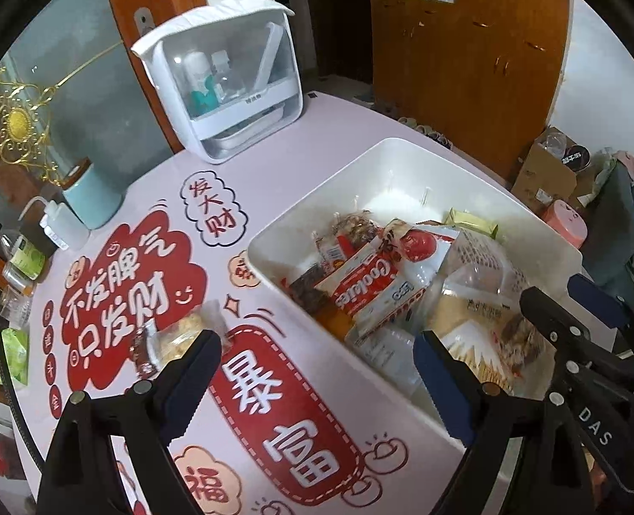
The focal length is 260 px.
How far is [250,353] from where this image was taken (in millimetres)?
260

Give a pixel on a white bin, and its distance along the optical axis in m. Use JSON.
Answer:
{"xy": [418, 171], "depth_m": 0.309}

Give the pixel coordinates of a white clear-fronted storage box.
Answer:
[227, 90]

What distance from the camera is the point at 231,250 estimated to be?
33.8cm

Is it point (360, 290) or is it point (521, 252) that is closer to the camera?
point (360, 290)

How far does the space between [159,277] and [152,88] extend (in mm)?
425

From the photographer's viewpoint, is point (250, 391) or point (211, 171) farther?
point (211, 171)

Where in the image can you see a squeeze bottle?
(60, 226)

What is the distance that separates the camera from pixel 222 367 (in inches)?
9.94

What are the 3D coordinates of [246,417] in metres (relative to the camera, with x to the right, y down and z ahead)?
(-0.071, 0.161, 0.221)

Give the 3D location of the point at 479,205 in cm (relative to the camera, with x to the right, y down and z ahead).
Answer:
(19.6, -6.4, 26.7)

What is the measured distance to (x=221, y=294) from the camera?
0.30 meters

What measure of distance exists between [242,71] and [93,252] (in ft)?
1.47

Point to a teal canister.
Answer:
(91, 200)

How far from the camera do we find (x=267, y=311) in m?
0.28

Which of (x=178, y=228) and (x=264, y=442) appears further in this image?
(x=178, y=228)

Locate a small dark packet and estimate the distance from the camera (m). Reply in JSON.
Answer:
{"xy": [144, 353], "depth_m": 0.247}

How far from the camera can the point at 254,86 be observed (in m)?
0.39

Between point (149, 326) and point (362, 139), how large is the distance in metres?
0.47

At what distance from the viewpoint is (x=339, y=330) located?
222 millimetres

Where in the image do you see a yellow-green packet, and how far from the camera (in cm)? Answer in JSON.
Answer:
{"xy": [473, 222], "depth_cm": 27.0}

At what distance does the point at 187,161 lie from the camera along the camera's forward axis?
49.0cm

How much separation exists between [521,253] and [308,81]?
306.7 centimetres
